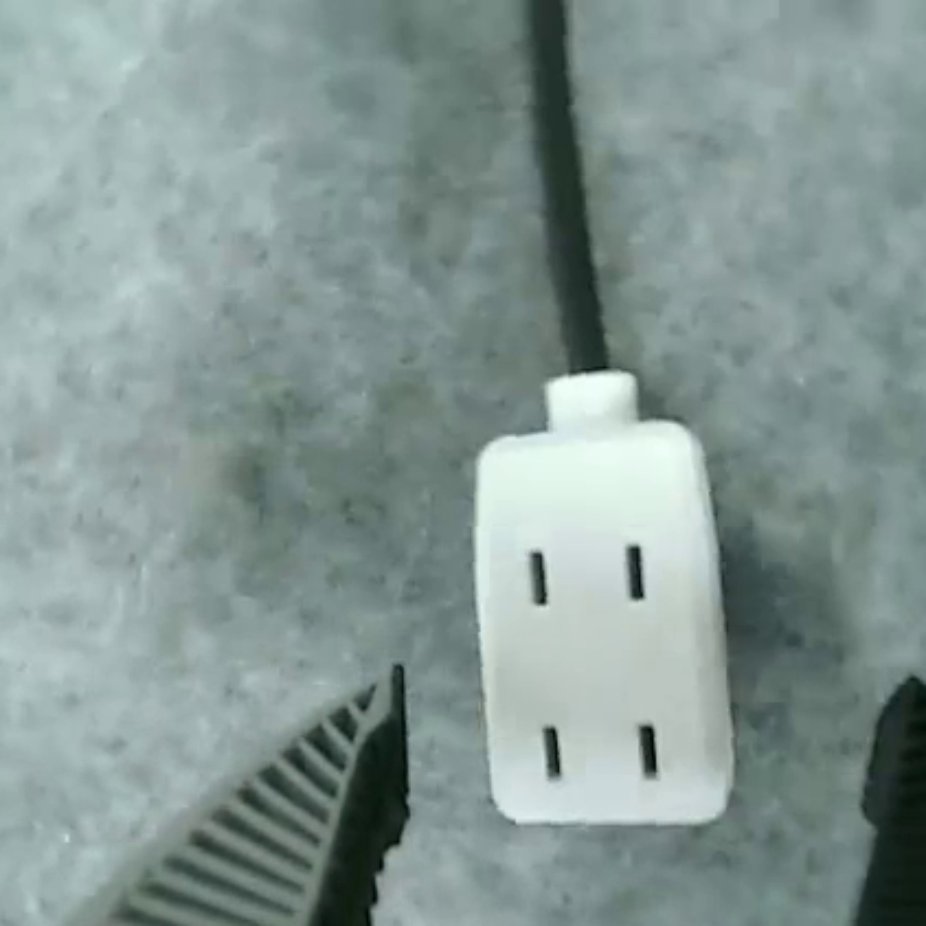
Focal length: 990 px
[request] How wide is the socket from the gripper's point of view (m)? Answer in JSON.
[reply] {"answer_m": 0.029}
